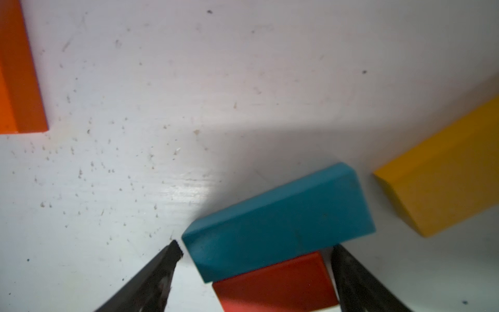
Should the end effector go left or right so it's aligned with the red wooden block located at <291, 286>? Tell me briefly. In this image, the red wooden block located at <291, 286> sits on the gripper's right.
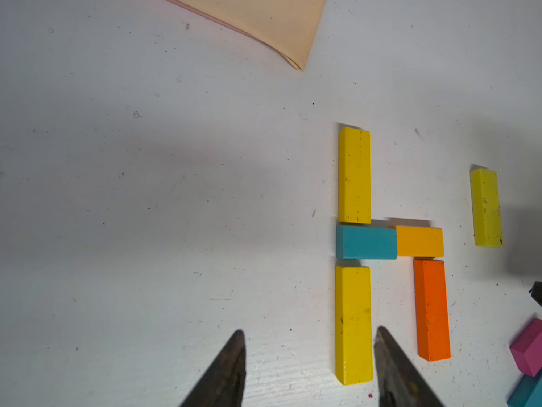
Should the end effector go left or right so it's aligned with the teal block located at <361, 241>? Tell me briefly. In this image, the teal block located at <361, 241> sits on the gripper's right.
